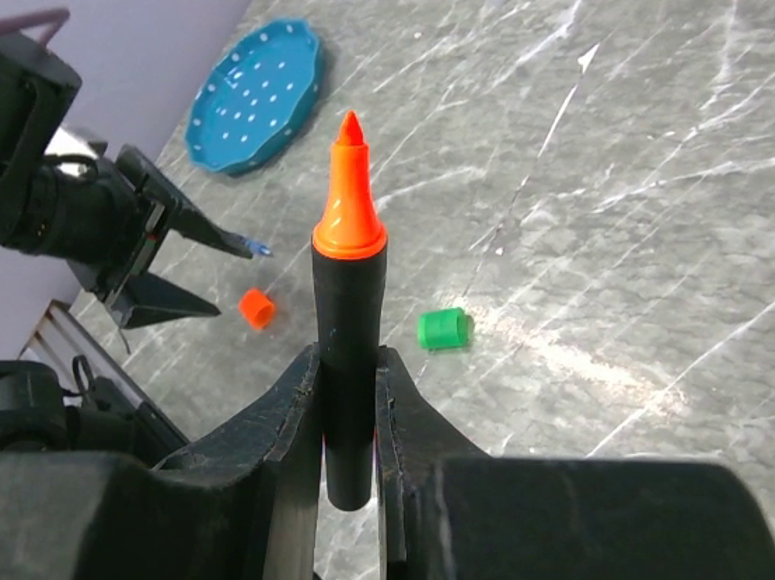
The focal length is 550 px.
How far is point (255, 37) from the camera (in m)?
0.64
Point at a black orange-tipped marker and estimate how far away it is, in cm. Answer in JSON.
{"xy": [351, 233], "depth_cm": 11.4}
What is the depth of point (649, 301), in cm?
31.9
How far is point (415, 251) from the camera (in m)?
0.43
